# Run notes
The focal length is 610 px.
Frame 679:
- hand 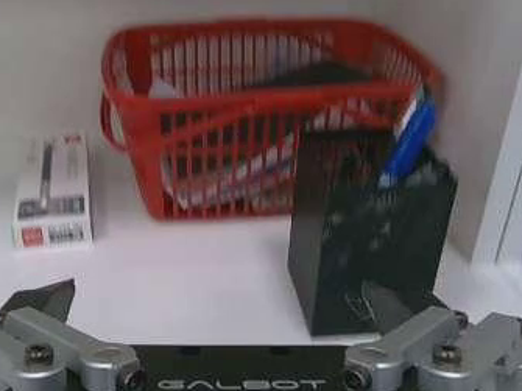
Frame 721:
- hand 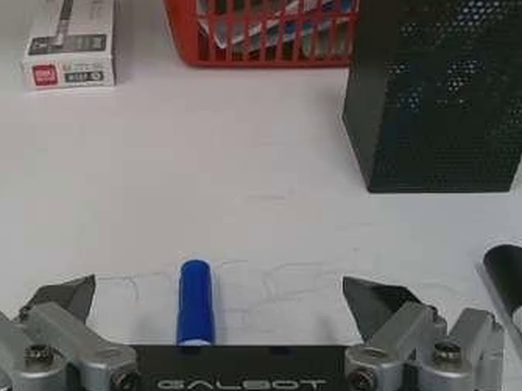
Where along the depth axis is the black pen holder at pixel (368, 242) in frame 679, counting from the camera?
35.0 cm
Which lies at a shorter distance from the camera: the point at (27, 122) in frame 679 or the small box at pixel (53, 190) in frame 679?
The small box at pixel (53, 190) in frame 679
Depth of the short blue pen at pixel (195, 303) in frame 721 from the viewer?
23.8 cm
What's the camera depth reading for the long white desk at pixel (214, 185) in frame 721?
31.2 cm
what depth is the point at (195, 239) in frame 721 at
28.2 cm
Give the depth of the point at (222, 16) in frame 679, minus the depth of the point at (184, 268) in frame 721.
30.8 cm
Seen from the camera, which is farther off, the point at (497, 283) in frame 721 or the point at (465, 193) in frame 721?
The point at (465, 193) in frame 721
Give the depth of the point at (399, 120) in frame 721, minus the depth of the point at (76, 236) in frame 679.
-15.9 cm
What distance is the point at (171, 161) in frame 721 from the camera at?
32.7 cm
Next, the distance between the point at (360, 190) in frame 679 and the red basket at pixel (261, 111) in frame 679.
11.4 cm
